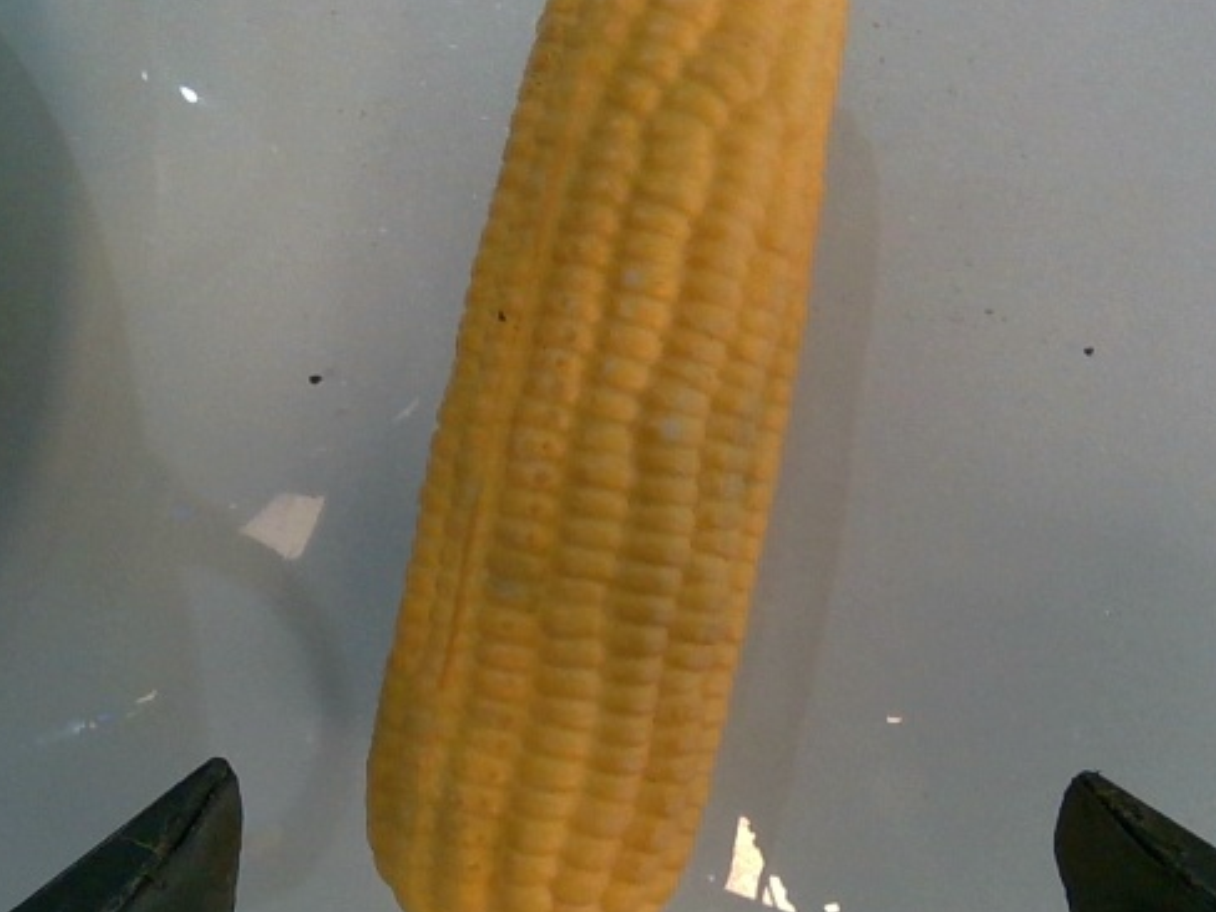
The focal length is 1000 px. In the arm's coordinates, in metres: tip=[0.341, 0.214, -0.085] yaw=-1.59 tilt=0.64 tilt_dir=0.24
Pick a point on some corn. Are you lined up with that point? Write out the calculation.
Corn: pixel (611, 417)
Going straight down, the gripper lands at: (666, 774)
Offset right in the image ≈ -0.006 m
Offset up in the image ≈ 0.044 m
Image right, in the arm's axes = (cos(yaw), sin(yaw)) = (cos(-1.59), sin(-1.59)) = (-0.019, -1.000)
Image up, in the arm's axes = (-sin(yaw), cos(yaw)) = (1.000, -0.019)
Move = offset right × image right + offset up × image up = -0.006 × (-0.019, -1.000) + 0.044 × (1.000, -0.019) = (0.044, 0.005) m
Target = tip + move = (0.341, 0.214) + (0.044, 0.005) = (0.385, 0.219) m
Distance to move = √(0.044² + 0.005²) = 0.044 m
Lined up (within 0.02 m)? 0.044 ≥ 0.02, so no
